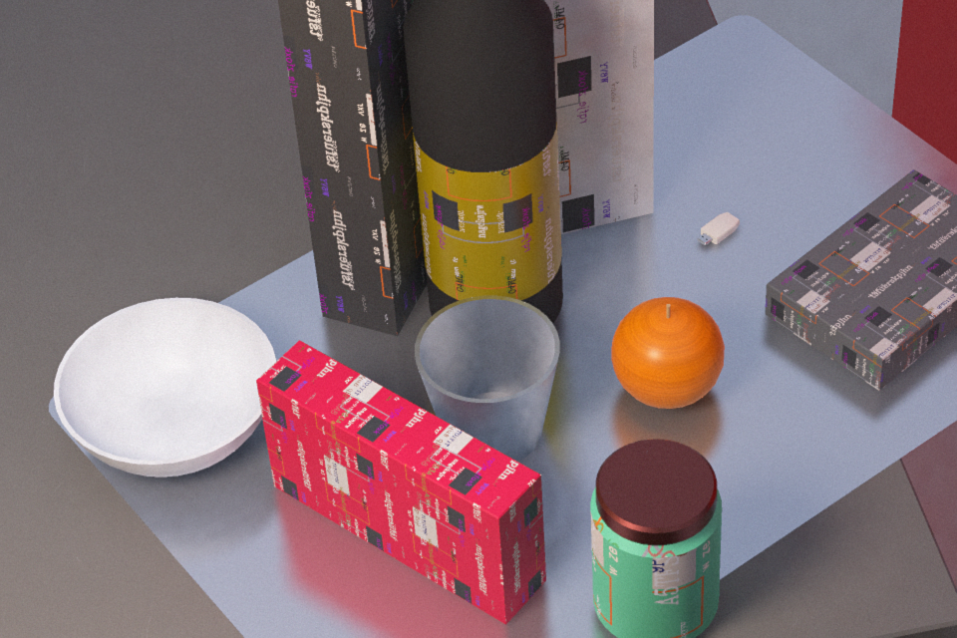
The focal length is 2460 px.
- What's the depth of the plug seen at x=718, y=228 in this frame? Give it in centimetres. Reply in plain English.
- The plug seen at x=718, y=228 lies at roughly 163 centimetres from the camera.
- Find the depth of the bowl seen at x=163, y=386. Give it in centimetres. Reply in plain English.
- From the lens, the bowl seen at x=163, y=386 is about 156 centimetres away.
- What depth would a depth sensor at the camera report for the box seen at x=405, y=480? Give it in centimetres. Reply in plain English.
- The box seen at x=405, y=480 sits 140 centimetres from the camera.
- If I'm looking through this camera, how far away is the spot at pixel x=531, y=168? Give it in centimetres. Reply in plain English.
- The spot at pixel x=531, y=168 sits 148 centimetres from the camera.
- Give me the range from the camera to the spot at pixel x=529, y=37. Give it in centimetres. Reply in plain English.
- The spot at pixel x=529, y=37 lies at roughly 141 centimetres from the camera.
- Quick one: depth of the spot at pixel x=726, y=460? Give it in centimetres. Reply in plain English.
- The estimated depth of the spot at pixel x=726, y=460 from the camera is 151 centimetres.
